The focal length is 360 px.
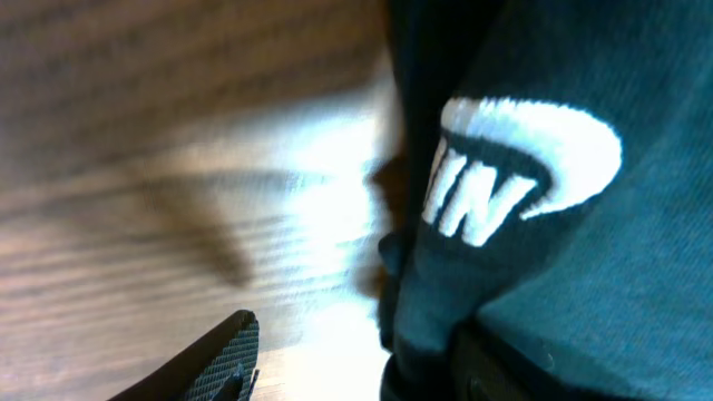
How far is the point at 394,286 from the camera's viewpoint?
109 millimetres

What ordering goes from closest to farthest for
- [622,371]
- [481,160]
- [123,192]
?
1. [481,160]
2. [123,192]
3. [622,371]

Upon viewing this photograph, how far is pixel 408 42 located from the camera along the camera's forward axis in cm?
6.2

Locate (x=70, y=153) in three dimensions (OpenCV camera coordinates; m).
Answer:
(-0.055, -0.009, 0.068)

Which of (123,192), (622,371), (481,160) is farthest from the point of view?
(622,371)

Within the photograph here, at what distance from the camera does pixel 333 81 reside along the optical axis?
6.6 centimetres

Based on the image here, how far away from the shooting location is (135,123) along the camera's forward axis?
0.066m

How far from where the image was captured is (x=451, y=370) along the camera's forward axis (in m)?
0.094

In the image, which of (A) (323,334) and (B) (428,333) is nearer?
(B) (428,333)

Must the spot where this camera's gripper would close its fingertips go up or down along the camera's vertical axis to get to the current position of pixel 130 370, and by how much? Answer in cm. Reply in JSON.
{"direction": "down", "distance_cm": 2.3}

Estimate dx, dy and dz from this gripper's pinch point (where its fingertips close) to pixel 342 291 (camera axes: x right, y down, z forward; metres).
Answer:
(-0.004, -0.007, 0.012)

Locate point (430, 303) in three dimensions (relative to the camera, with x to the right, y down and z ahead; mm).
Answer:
(16, 22, 78)

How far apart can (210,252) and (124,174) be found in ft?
0.089

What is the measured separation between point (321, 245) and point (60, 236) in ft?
0.193

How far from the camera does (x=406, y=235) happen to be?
0.090m

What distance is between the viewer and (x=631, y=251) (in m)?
0.080

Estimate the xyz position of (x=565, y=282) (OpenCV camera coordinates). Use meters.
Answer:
(0.050, 0.019, 0.086)

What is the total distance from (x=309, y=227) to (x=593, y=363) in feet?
0.306

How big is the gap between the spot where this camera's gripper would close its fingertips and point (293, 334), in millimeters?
33

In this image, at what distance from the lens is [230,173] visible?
7.6 cm

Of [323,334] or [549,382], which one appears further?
[323,334]

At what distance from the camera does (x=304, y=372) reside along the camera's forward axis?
13.7cm

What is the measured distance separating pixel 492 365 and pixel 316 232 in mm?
48

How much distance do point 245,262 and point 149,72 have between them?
0.165ft

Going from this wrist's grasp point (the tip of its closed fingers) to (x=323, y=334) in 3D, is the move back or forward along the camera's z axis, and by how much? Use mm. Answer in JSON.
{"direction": "forward", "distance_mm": 26}

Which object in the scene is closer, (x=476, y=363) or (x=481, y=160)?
(x=481, y=160)

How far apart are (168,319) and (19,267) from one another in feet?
0.121
